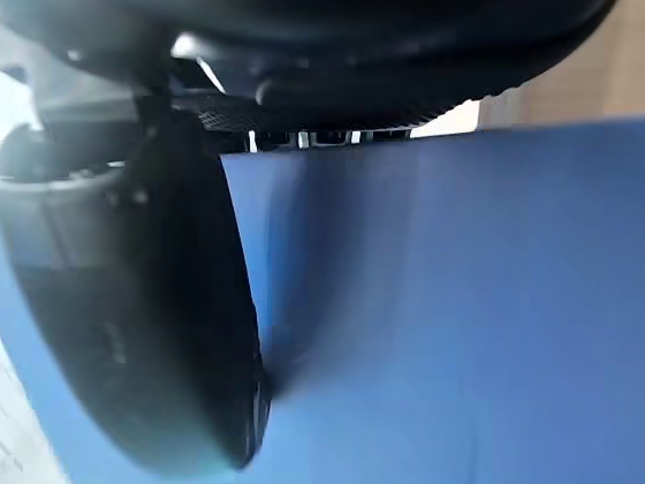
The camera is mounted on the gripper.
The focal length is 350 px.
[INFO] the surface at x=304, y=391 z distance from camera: 8.8 centimetres
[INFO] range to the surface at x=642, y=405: 6.8 centimetres
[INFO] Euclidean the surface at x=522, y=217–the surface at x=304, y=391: 6.4 centimetres
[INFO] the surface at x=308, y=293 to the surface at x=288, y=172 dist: 2.8 centimetres
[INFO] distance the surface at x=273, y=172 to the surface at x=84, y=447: 14.7 centimetres
